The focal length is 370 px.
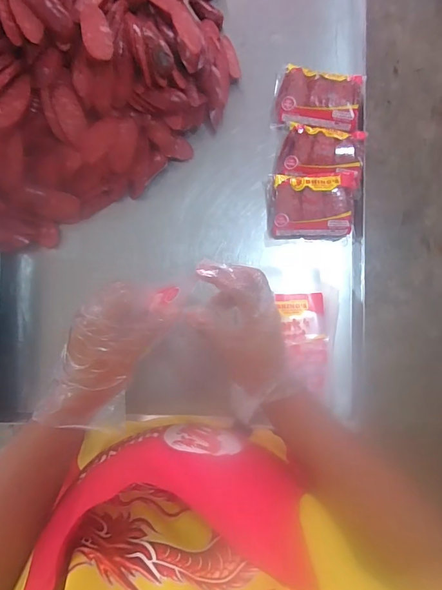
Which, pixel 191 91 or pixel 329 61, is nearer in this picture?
pixel 191 91

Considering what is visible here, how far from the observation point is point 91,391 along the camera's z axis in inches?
15.14

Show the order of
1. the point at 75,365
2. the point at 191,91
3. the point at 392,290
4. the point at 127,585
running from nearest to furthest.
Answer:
the point at 127,585 < the point at 75,365 < the point at 191,91 < the point at 392,290

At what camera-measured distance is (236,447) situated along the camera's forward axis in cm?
41.0

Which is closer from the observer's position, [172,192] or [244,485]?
[244,485]

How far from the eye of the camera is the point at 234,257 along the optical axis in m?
0.61

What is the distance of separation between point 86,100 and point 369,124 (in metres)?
1.31

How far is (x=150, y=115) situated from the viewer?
0.56m

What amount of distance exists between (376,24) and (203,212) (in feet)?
5.02

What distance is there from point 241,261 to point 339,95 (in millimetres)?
309

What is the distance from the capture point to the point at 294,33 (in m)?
0.65

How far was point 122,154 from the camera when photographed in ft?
1.82

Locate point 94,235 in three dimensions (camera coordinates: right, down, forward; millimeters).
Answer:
(-211, -98, 613)

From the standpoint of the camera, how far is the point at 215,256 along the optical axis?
0.61 m

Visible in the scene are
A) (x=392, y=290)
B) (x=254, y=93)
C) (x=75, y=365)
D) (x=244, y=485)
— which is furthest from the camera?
(x=392, y=290)

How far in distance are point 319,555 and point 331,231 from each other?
0.45 m

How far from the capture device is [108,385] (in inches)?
15.29

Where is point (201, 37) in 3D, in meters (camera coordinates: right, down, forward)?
(-0.030, -0.389, 0.557)

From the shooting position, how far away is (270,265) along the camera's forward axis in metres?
0.61

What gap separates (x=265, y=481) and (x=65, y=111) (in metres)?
0.53

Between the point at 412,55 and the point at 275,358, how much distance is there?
5.662ft

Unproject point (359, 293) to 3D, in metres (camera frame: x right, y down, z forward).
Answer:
(0.233, -0.003, 0.615)

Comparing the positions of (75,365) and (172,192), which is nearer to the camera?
(75,365)
